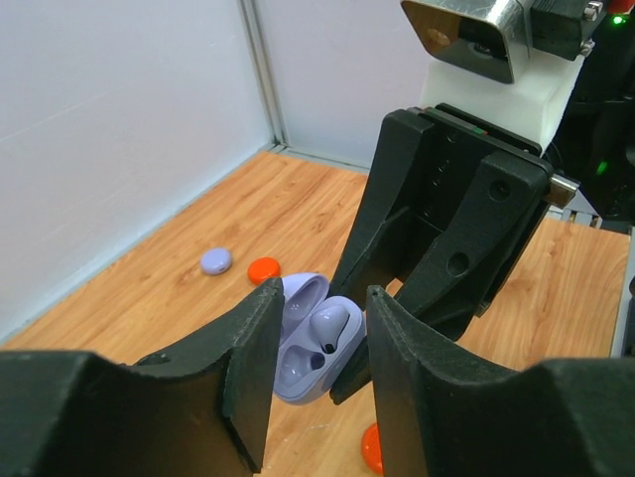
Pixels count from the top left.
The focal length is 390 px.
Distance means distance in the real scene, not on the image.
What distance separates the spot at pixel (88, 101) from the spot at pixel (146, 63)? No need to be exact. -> 12 centimetres
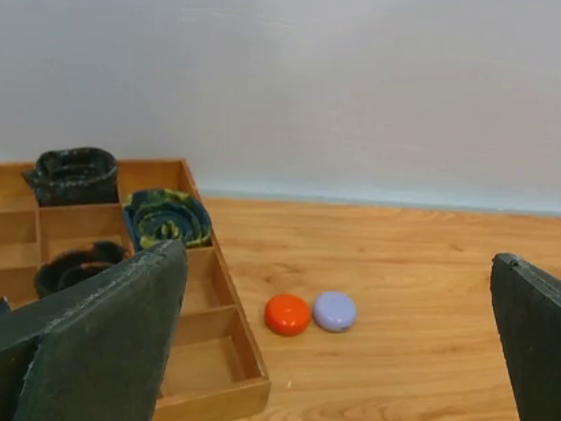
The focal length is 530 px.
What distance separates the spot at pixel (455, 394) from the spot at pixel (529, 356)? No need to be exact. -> 47 centimetres
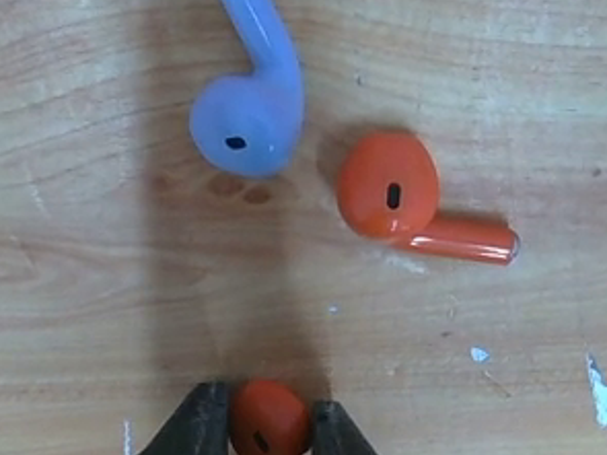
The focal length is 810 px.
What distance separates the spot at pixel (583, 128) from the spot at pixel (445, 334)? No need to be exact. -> 4 centimetres
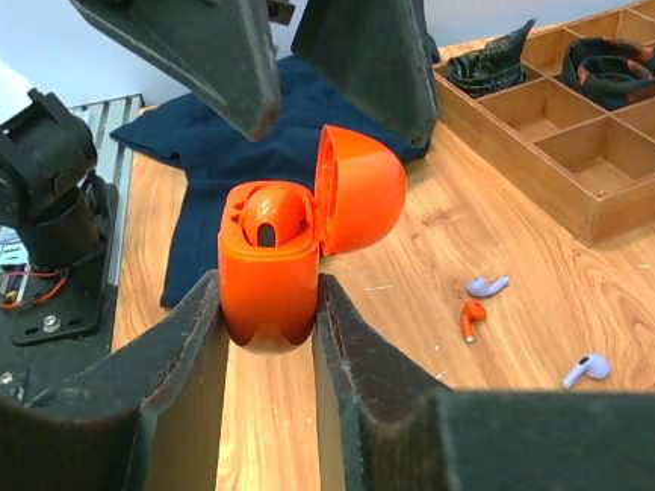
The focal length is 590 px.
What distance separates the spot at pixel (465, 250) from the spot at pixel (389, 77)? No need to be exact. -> 32 centimetres
